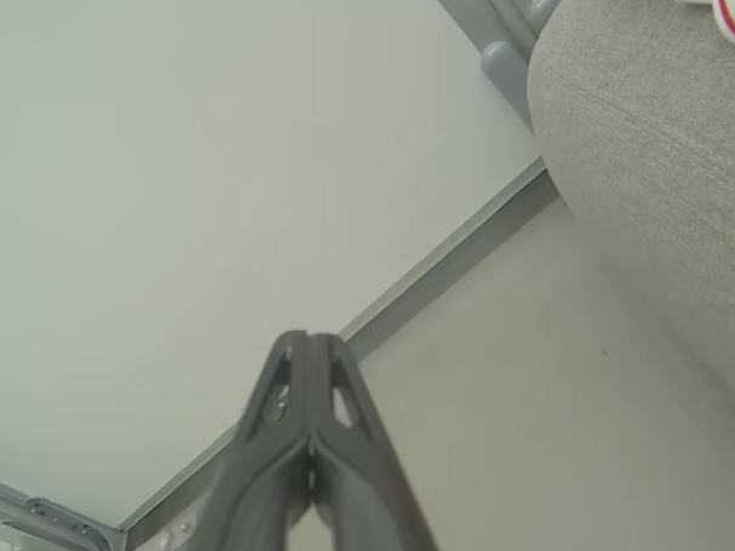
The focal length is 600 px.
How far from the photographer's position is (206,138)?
67.0 centimetres

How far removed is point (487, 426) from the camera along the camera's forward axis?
67.4 cm

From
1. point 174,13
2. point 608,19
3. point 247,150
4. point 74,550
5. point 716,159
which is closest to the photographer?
point 716,159

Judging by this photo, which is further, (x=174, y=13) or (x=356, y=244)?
(x=356, y=244)

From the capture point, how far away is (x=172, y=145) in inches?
26.19

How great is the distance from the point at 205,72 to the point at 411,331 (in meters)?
0.45

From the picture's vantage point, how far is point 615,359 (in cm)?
62.0

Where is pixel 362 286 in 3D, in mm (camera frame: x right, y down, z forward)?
(-6, 16, 815)

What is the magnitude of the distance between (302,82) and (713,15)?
0.45 m

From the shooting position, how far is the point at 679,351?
57.8 centimetres

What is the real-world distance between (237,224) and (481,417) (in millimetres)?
367

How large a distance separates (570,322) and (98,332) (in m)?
0.59

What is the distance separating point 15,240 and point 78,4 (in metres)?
0.29

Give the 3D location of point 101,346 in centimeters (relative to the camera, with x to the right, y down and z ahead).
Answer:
(-36.3, 9.8, 77.4)

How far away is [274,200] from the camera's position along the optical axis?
725 millimetres

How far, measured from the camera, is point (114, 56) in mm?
606

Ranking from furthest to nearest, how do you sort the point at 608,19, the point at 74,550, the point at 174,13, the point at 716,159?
the point at 74,550 → the point at 174,13 → the point at 608,19 → the point at 716,159

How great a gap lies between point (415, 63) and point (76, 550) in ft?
2.88

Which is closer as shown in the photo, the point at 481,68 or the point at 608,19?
the point at 608,19

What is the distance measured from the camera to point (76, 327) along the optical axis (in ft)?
2.46

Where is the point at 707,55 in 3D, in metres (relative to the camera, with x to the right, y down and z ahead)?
(0.151, -0.098, 0.285)

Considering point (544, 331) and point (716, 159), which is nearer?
point (716, 159)

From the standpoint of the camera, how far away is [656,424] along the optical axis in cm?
55.3
